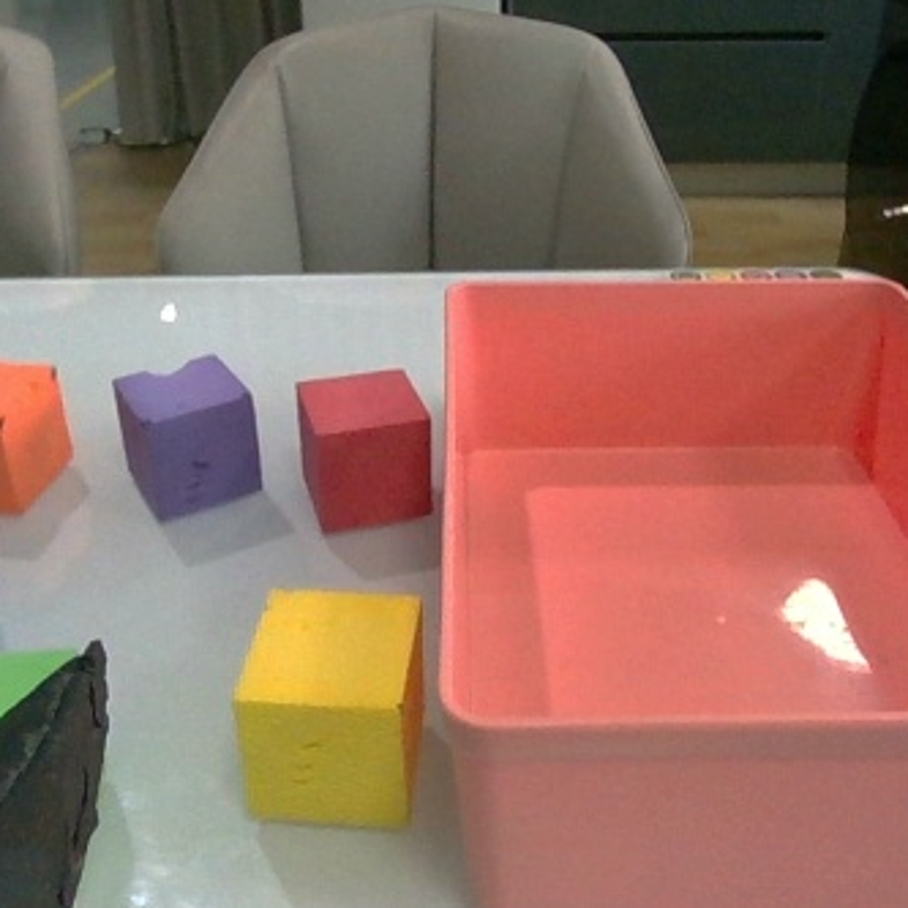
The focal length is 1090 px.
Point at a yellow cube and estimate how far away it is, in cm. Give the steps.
Location: (334, 704)
Edges: (320, 825), (336, 589)
Size in pixels = √((336 − 320)² + (825 − 589)²) = 237 px
Physical size ≈ 8.8 cm
Depth = focal length × physical size / size in pixels = 1090 × 8.8 / 237 = 40.5 cm
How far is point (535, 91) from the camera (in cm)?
100.6
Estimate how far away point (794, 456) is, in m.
0.624
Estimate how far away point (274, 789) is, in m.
0.401
